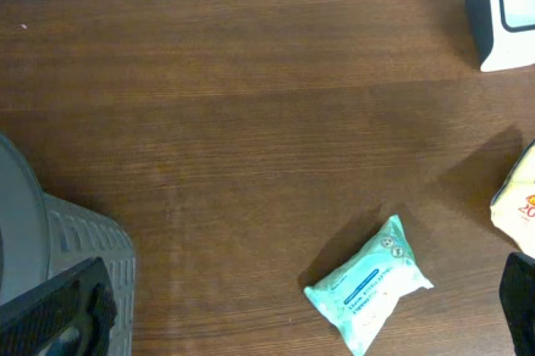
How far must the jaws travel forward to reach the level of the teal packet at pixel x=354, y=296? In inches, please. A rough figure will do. Estimated 9 inches.
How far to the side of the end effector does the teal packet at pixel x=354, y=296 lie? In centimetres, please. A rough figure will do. Maybe 5 centimetres to the right.
